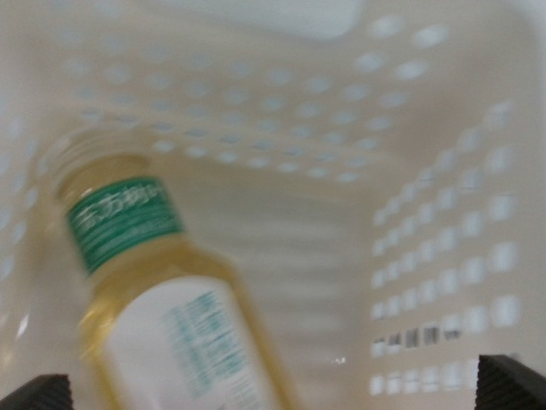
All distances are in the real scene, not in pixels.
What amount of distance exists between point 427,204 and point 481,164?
36 millimetres

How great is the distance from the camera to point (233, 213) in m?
0.272

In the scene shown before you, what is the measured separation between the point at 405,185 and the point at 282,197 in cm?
6.6

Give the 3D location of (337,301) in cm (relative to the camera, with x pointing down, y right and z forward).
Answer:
(5.0, 3.3, 26.5)

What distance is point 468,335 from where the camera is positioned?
19.0 cm

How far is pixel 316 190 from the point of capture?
26.8cm

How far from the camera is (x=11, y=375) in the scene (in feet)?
0.775

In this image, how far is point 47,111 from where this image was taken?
22.9 cm

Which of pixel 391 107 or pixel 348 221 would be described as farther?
pixel 348 221

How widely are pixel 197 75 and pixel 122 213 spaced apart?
6.2cm

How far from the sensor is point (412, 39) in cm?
18.3

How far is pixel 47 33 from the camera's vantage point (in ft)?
0.646

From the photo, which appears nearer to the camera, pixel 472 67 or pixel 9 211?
pixel 472 67

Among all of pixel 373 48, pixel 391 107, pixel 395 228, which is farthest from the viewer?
pixel 395 228

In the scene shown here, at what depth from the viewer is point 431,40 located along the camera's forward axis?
0.183m

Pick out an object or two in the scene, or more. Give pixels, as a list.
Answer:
- blurred tea bottle [159,308]

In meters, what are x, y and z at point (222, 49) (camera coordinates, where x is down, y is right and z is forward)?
(-0.057, -0.019, 0.192)

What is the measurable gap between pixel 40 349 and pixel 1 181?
0.262ft
